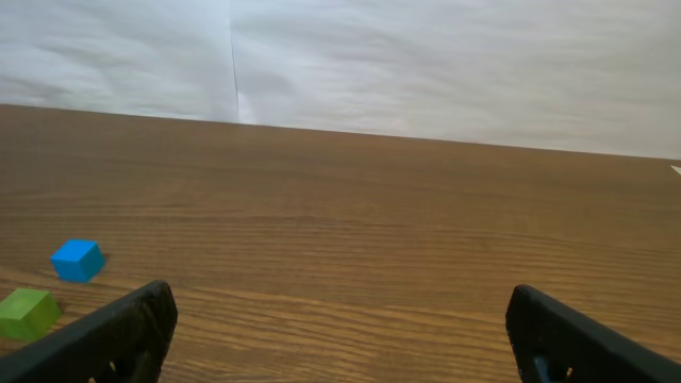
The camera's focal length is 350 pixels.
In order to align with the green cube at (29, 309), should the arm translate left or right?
left
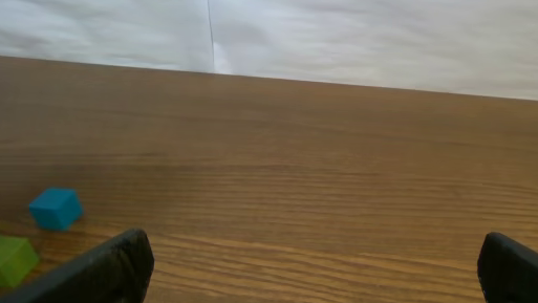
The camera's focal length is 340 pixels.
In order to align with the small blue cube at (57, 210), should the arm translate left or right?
left
